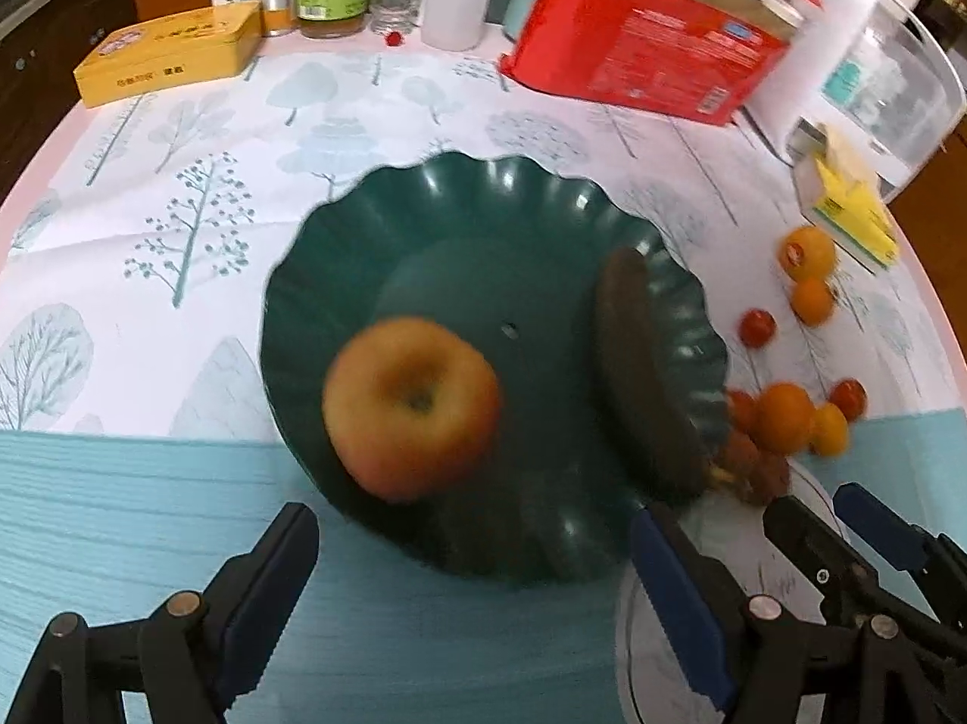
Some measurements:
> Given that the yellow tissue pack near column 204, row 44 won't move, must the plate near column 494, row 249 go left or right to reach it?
left
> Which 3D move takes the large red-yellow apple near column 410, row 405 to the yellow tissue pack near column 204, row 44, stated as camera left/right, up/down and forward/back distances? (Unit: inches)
left 8.4 inches / up 12.1 inches / forward 4.6 inches
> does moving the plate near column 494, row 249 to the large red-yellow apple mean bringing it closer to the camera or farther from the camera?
closer
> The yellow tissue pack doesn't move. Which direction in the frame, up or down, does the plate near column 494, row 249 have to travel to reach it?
up
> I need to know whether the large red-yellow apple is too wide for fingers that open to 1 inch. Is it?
yes
